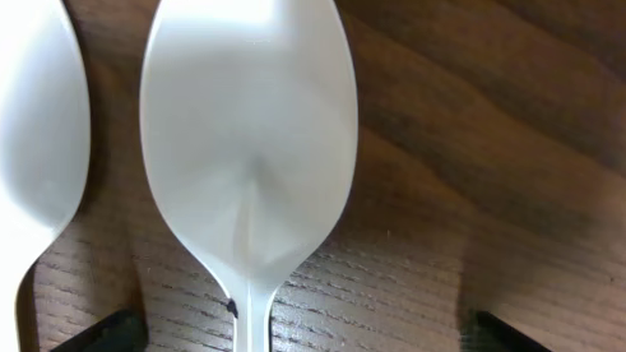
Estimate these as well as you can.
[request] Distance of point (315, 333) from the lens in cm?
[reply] Approximately 9.9 cm.
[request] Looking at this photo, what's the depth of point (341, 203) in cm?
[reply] It's roughly 8.0 cm from the lens.
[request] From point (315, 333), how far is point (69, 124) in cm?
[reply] Around 7.1 cm.
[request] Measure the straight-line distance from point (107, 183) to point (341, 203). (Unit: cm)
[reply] 4.8 cm
